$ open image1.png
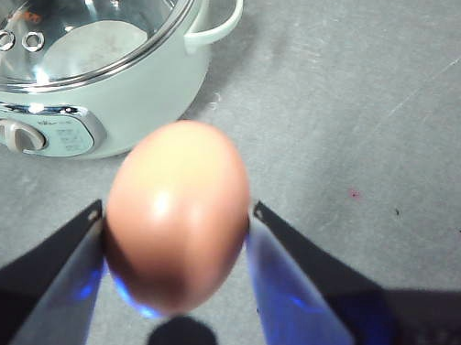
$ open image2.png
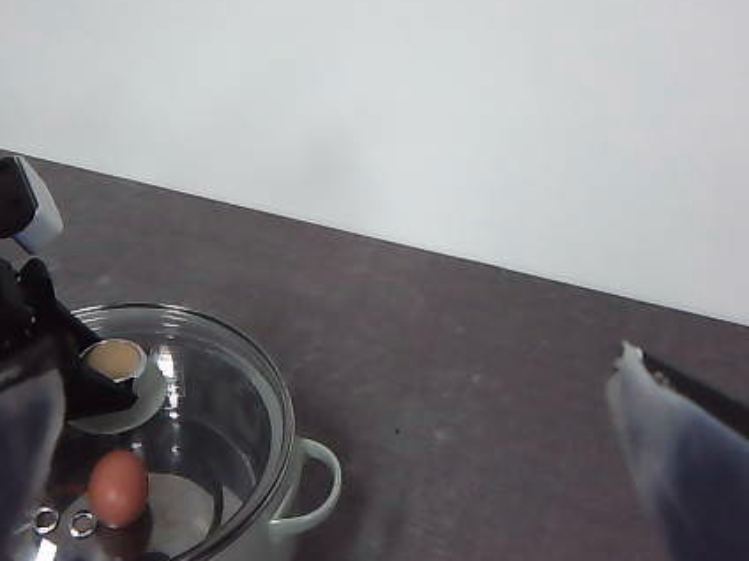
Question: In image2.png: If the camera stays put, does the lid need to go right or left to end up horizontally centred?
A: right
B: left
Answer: A

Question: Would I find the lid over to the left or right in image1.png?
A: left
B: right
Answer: A

